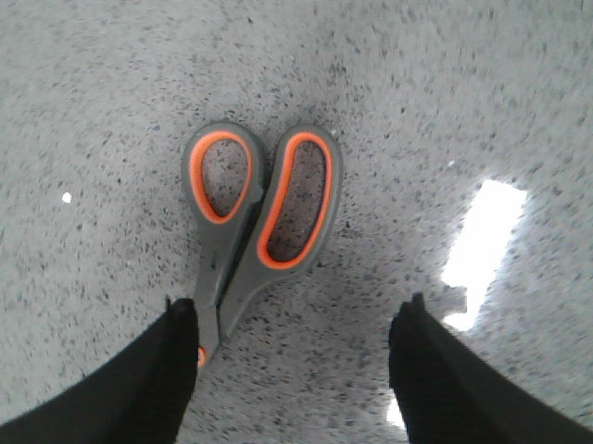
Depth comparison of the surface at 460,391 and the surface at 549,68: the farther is the surface at 549,68.
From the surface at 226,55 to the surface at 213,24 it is 0.7 inches.
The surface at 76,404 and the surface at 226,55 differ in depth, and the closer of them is the surface at 76,404.
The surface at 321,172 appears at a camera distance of 8.6 inches.
